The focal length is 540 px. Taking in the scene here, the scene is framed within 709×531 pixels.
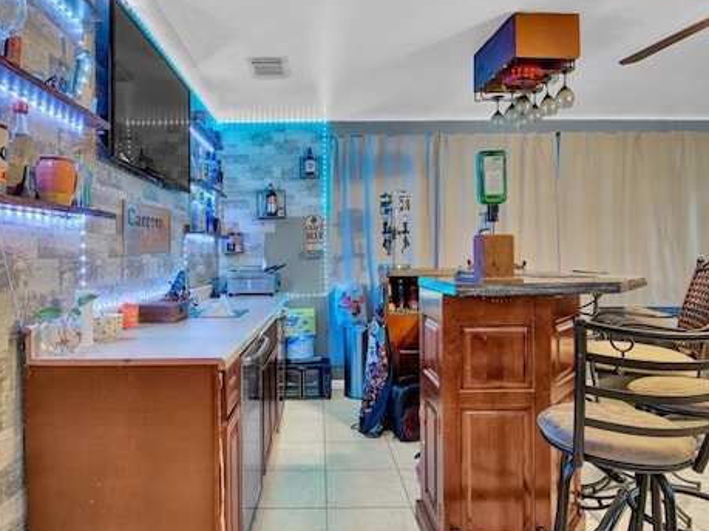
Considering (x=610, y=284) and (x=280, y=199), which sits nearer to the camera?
(x=610, y=284)

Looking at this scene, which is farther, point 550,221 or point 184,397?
point 550,221

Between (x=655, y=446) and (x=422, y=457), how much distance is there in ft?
3.91

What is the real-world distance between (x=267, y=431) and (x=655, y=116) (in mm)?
4744

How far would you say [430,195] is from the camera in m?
5.16

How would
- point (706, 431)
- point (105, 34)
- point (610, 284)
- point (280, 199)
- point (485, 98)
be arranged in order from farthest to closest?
point (280, 199) > point (485, 98) > point (105, 34) > point (610, 284) > point (706, 431)

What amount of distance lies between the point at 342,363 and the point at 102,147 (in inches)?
134

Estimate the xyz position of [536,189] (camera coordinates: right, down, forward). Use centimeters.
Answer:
(171, -73, 528)

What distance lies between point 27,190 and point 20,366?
55cm

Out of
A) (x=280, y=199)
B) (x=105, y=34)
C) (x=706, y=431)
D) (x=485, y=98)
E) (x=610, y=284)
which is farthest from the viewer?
(x=280, y=199)

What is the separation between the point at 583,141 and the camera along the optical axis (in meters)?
5.31

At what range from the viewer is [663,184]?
5.38 meters

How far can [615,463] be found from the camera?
1.51 metres

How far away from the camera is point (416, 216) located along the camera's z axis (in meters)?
5.16

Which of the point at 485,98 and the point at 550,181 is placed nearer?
the point at 485,98

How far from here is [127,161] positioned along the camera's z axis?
7.85 feet

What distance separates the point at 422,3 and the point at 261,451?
2391mm

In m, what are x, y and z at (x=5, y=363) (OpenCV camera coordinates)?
(-1.06, 0.30, 1.56)

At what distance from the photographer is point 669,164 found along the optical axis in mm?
5367

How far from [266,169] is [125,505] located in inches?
151

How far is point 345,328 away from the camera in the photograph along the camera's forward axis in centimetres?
497

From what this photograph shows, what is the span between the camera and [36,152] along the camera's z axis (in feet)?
5.64

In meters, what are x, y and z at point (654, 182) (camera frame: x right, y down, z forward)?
(2.83, -0.79, 5.37)
